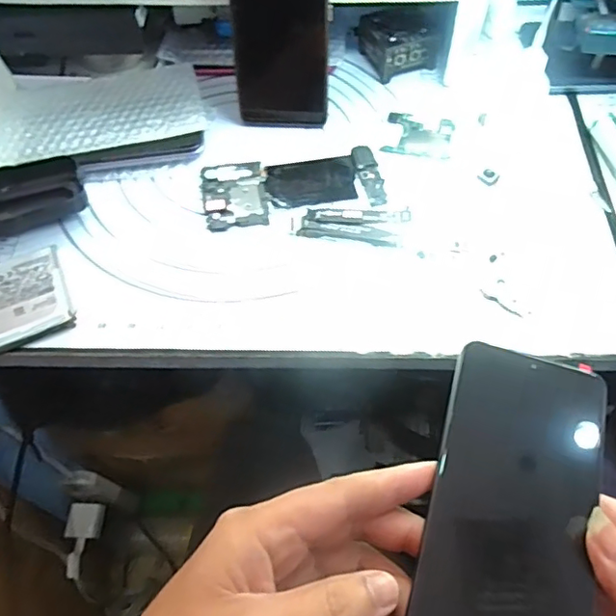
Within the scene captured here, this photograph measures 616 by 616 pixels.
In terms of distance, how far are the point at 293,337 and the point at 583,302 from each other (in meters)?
0.207

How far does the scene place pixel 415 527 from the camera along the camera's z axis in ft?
0.816

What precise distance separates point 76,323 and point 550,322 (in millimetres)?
324

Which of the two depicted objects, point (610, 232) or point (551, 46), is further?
point (551, 46)

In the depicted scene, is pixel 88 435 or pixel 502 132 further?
pixel 88 435

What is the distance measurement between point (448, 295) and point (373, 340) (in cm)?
6.5

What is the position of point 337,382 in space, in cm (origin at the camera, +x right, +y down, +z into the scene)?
(4.3, 10.4, 79.7)

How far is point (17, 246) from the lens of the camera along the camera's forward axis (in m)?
0.429

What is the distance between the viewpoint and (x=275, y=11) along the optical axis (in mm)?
431

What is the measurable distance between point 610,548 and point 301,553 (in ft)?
0.419

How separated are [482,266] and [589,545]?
0.720 ft

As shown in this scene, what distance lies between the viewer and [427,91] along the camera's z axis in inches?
19.99

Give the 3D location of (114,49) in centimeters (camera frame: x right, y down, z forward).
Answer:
(-16.5, -22.1, 48.6)

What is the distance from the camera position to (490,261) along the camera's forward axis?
412 millimetres

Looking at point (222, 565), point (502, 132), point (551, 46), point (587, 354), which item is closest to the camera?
point (222, 565)

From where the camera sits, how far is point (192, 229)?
1.419 feet

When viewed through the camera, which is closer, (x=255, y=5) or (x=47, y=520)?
(x=255, y=5)

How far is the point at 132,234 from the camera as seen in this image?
0.433m

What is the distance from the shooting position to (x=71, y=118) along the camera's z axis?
1.519ft

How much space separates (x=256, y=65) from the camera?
17.96 inches

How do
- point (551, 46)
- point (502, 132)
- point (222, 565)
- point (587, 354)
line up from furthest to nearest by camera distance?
point (551, 46) → point (502, 132) → point (587, 354) → point (222, 565)

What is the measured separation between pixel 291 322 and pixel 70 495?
51.8 cm

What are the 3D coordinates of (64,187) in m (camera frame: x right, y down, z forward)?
(-0.187, -0.093, 0.443)
